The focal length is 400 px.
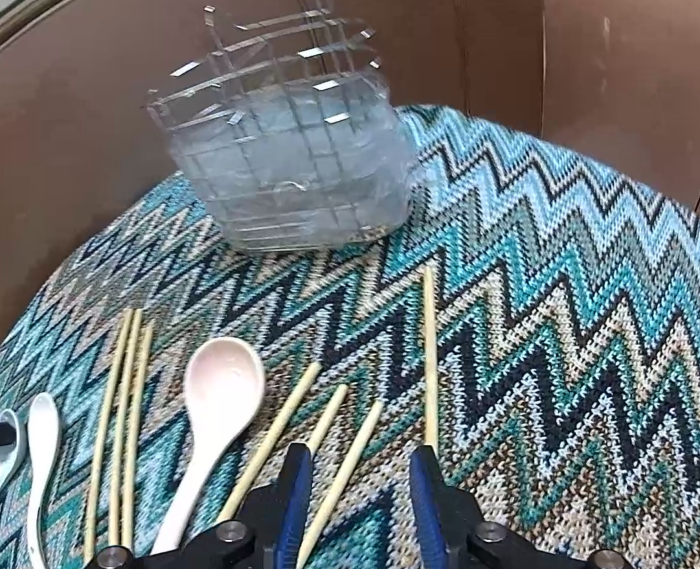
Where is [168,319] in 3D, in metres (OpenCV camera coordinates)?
(-0.128, 0.021, 0.262)

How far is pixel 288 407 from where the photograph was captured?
7.43 inches

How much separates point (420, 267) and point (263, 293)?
0.329 feet

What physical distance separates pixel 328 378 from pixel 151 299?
0.168 meters

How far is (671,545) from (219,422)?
225mm

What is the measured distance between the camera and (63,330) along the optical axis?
0.294 metres

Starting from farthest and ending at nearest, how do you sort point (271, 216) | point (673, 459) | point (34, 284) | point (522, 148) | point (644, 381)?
1. point (34, 284)
2. point (522, 148)
3. point (271, 216)
4. point (644, 381)
5. point (673, 459)

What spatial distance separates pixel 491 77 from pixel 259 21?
0.505m

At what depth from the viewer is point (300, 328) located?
22.7 cm

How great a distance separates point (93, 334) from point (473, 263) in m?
0.291

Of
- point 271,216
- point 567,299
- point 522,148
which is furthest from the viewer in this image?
point 522,148

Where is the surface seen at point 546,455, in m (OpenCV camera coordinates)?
(0.086, 0.071, 0.147)

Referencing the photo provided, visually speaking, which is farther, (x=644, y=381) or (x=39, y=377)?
(x=39, y=377)

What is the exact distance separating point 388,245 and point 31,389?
12.58 inches

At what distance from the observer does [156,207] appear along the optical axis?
0.380m

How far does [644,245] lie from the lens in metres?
0.215

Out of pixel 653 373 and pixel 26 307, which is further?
pixel 26 307

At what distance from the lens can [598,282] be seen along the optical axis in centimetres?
20.2

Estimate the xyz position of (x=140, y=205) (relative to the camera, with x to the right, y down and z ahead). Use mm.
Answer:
(-227, -94, 392)

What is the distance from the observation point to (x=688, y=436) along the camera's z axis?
0.425 feet

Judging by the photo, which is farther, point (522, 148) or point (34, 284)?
point (34, 284)

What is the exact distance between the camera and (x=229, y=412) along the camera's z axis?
0.187 meters

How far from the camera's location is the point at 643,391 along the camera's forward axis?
153mm
